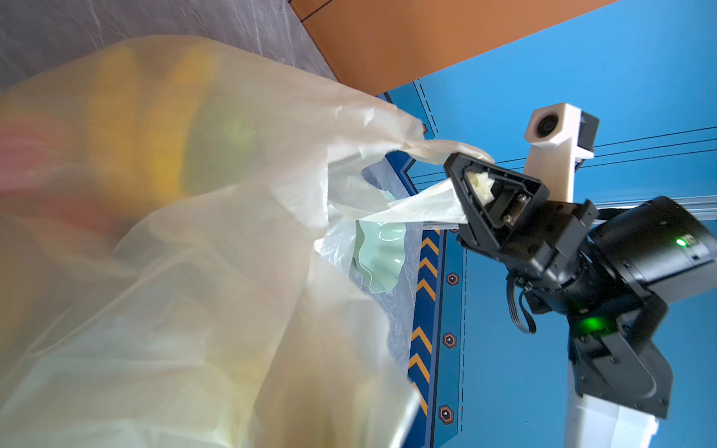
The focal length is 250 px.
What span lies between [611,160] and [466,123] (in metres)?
0.368

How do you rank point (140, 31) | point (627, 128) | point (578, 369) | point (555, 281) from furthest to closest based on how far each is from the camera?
point (627, 128) > point (140, 31) > point (578, 369) > point (555, 281)

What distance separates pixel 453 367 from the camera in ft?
2.634

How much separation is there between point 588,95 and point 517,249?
0.529 metres

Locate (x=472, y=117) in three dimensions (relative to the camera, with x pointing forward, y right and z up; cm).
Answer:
(60.7, 29.7, 23.1)

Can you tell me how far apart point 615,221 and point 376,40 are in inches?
18.74

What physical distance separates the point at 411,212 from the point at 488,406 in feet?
2.577

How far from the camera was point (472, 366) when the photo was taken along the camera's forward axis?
2.565ft

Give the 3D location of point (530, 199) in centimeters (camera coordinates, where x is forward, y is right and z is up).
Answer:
(20.9, 15.1, 1.6)

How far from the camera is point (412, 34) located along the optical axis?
1.577 ft

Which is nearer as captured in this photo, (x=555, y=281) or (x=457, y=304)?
(x=555, y=281)

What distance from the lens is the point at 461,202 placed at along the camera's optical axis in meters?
0.214

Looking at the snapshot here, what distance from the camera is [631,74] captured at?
0.458m

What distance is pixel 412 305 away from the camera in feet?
2.842

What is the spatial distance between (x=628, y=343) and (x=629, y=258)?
6.7 centimetres

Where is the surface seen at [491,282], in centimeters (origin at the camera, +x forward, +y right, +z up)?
(85.9, 48.5, -19.9)

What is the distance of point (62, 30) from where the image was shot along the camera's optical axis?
8.78 inches

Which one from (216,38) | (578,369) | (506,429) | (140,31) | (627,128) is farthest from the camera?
(506,429)

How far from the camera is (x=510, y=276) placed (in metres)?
0.254

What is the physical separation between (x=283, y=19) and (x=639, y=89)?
675 mm

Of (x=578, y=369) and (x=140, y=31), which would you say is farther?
(x=140, y=31)

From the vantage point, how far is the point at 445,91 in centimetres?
56.5
